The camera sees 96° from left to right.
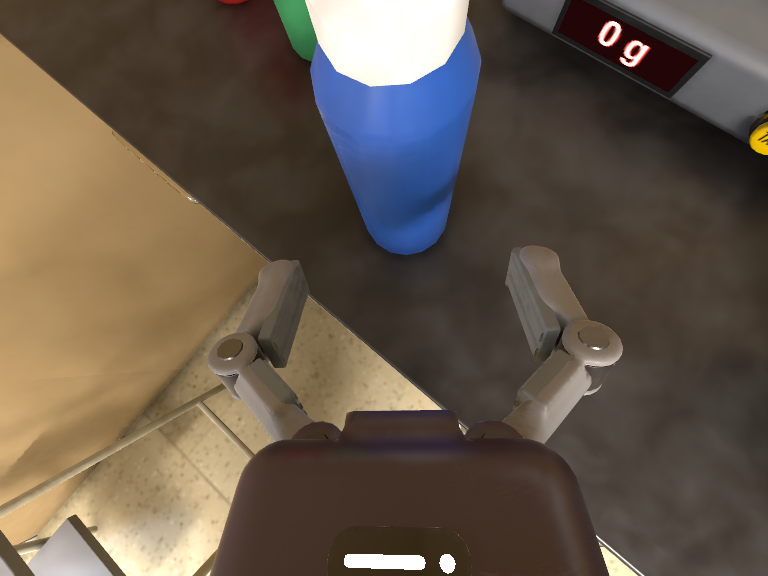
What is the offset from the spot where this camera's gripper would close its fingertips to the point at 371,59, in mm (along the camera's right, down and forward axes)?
(-10, -50, -35)

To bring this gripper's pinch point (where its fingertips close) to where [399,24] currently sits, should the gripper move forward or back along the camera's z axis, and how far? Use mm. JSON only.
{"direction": "back", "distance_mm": 42}

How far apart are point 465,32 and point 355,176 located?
6.1 centimetres

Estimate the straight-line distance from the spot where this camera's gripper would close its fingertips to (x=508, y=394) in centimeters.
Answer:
13.6

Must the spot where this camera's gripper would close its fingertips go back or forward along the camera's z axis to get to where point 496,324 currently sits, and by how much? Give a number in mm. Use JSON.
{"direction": "forward", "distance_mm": 100}

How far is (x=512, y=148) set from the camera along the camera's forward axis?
0.789ft

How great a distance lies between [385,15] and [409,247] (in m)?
0.143

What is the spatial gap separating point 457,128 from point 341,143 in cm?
4.0

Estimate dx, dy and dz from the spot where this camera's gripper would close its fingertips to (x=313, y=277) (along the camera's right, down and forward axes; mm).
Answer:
(-56, -1, 117)

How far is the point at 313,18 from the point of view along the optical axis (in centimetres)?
8.7

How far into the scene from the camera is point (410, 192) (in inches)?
5.56

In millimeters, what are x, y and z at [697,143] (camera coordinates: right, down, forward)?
(209, -96, 229)

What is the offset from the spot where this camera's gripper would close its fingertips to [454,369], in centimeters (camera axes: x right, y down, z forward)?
(3.8, 5.8, 9.8)

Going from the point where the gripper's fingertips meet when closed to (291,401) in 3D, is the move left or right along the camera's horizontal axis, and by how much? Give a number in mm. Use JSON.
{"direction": "left", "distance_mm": 29}

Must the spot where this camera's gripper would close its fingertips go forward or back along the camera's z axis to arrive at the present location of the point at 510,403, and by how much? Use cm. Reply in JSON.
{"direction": "forward", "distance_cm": 9.1}

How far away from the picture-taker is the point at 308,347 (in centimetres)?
113.8

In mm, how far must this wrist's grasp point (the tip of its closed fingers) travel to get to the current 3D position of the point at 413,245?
95

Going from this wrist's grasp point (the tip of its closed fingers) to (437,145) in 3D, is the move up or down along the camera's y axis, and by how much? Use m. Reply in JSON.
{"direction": "up", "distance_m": 0.041}

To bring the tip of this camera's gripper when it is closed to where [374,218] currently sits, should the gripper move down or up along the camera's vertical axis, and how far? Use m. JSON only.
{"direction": "up", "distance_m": 0.030}

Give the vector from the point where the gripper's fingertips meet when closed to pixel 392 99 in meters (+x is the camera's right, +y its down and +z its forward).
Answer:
(-0.005, -0.046, -0.023)
